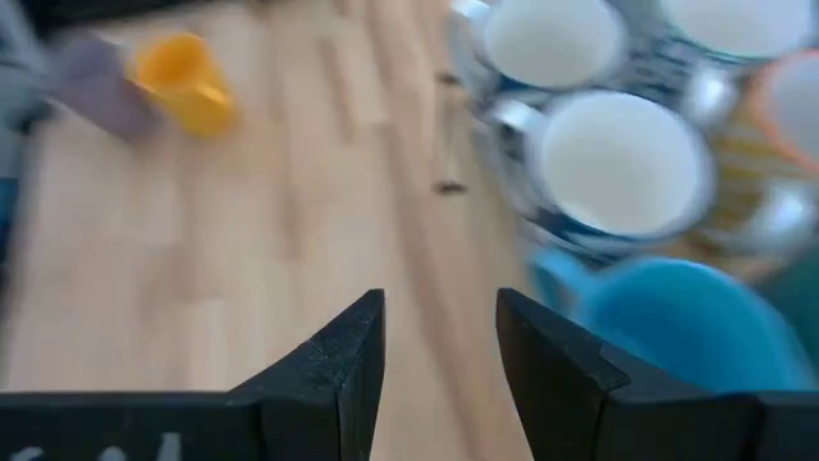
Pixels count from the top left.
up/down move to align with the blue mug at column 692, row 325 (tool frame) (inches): 2.4 down
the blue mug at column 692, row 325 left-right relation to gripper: right
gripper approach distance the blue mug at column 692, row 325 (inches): 3.3
